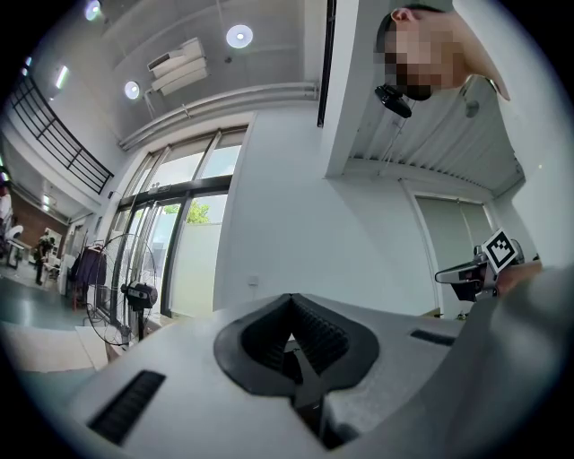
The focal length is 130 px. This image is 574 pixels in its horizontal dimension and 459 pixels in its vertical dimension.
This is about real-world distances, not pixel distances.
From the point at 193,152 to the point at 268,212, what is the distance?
2816 mm

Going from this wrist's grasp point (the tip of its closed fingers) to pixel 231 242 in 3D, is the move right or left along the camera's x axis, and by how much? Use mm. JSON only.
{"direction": "left", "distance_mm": 586}

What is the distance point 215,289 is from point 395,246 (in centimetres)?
188.7

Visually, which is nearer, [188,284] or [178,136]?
[188,284]

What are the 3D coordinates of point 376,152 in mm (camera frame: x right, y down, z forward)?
(1180, -1006, 1498)

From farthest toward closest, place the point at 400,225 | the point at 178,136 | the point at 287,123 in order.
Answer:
the point at 178,136 > the point at 287,123 > the point at 400,225

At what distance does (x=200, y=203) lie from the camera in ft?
6.33

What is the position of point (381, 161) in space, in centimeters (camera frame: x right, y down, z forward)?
(131.4, -92.8, 158.0)

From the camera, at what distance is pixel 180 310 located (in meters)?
1.32

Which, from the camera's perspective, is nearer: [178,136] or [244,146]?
[244,146]

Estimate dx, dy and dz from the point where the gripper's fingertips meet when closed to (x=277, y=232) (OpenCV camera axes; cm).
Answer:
(-11.7, -0.1, 122.7)

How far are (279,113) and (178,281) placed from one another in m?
3.55

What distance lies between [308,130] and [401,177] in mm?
1681

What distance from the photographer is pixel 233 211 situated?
1.46 meters

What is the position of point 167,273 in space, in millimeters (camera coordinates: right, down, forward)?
(-1694, 653, 1460)

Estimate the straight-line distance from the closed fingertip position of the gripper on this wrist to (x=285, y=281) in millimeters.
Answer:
1132

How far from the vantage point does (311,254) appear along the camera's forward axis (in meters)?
1.24

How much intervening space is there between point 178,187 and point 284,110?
2.68m

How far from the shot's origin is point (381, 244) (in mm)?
1246

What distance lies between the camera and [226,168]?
2.23 metres

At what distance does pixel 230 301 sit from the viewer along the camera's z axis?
1.09 m

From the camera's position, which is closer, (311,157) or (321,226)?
(321,226)

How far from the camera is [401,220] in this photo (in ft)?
4.41

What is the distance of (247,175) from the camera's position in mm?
1660

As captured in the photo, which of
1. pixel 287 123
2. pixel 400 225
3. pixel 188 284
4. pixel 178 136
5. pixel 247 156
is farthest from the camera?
pixel 178 136

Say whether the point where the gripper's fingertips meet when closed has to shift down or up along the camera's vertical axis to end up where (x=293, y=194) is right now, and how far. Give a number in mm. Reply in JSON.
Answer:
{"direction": "up", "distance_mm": 433}

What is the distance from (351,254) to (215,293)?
1340 mm
